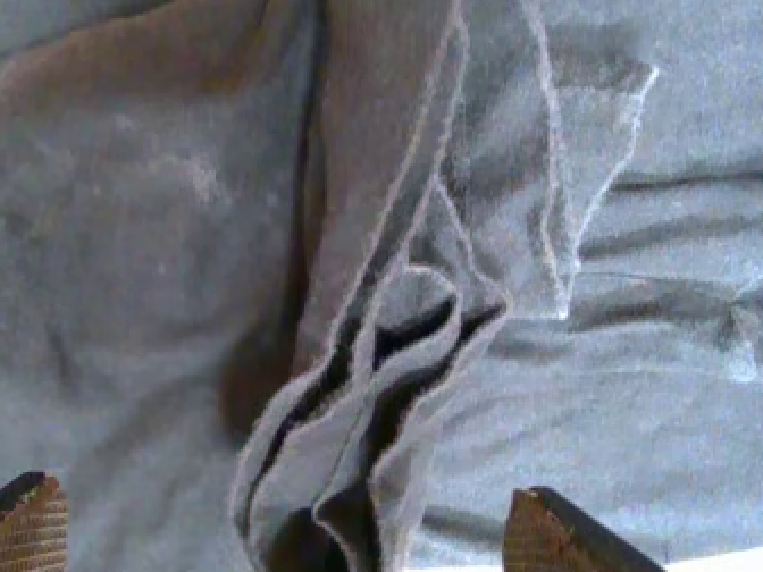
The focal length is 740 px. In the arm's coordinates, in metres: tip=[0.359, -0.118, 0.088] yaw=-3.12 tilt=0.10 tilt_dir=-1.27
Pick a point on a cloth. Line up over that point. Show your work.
Cloth: at (325, 209)
Going straight down, the gripper lands at: (295, 309)
Gap right in the image ≈ 0.006 m
Gap up in the image ≈ 0.022 m
Image right, in the arm's axes = (cos(yaw), sin(yaw)) = (cos(-3.12), sin(-3.12)) = (-1.000, -0.022)
Image up, in the arm's axes = (-sin(yaw), cos(yaw)) = (0.022, -1.000)
Move = gap right * image right + gap up * image up = 0.006 * (-1.000, -0.022) + 0.022 * (0.022, -1.000) = (-0.006, -0.022) m
Target = tip + move = (0.359, -0.118) + (-0.006, -0.022) = (0.353, -0.140) m
Length of the move = sqrt((-0.006)^2 + (-0.022)^2) = 0.023 m
Lined up to begin with (within 0.02 m)? 0.023 >= 0.02, so no
